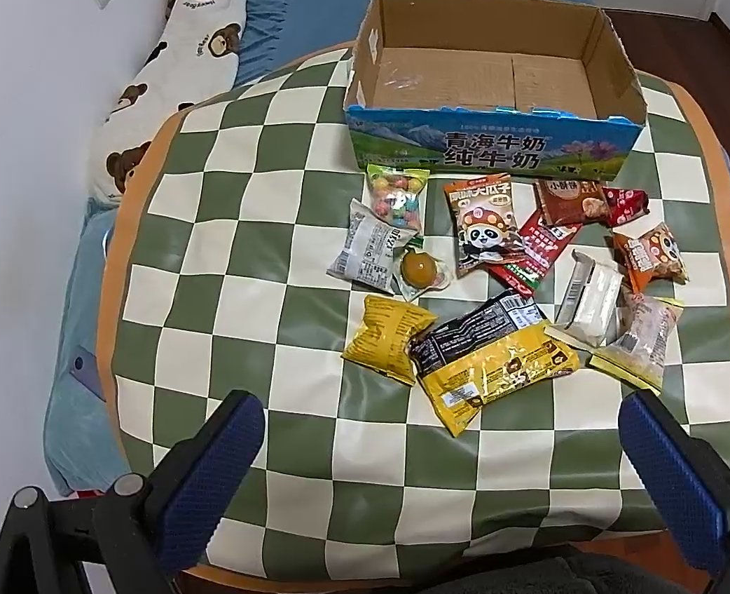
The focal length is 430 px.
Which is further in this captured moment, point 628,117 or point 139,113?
point 139,113

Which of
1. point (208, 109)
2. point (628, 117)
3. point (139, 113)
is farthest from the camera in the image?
point (139, 113)

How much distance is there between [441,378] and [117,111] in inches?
48.59

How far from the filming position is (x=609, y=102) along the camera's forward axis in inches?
18.55

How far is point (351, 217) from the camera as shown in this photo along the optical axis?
0.49 metres

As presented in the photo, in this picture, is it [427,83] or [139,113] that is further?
[139,113]

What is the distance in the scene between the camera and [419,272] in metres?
0.49

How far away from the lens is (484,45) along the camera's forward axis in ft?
1.85

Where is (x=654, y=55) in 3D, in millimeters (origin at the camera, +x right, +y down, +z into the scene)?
(1240, -1083, 1377)

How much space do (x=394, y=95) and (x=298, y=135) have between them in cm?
14.7

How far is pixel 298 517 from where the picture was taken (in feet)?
1.47

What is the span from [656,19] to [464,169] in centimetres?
199.1

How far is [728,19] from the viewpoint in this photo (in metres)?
1.25

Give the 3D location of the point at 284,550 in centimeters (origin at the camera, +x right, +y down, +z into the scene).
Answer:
(-10.8, 29.5, 44.4)

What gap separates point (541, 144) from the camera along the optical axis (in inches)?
17.17

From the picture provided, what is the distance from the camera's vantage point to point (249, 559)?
447 millimetres

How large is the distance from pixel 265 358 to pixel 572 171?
43.5 cm
